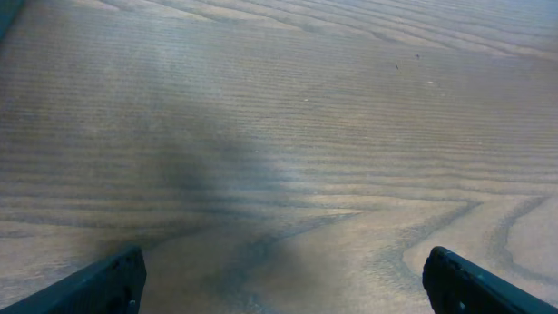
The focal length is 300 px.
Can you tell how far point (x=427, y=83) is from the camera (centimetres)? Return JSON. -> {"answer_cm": 29.7}
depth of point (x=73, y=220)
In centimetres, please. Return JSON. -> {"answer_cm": 16.5}
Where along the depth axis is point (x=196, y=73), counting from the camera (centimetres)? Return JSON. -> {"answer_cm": 23.1}
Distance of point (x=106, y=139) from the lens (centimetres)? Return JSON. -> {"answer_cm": 19.0}
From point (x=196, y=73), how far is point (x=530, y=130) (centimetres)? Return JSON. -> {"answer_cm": 34.2}
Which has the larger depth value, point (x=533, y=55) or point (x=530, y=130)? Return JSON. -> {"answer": "point (x=533, y=55)"}
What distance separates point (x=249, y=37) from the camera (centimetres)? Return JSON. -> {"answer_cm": 26.3}
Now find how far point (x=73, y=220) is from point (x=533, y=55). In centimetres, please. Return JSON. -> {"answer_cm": 52.3}
